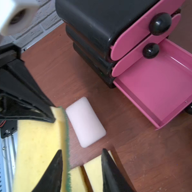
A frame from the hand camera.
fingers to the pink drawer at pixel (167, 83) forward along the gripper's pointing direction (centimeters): 19.8
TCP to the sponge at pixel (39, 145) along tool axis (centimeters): 2.9
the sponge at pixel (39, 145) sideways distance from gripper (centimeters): left: 5.4
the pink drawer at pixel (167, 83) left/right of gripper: right
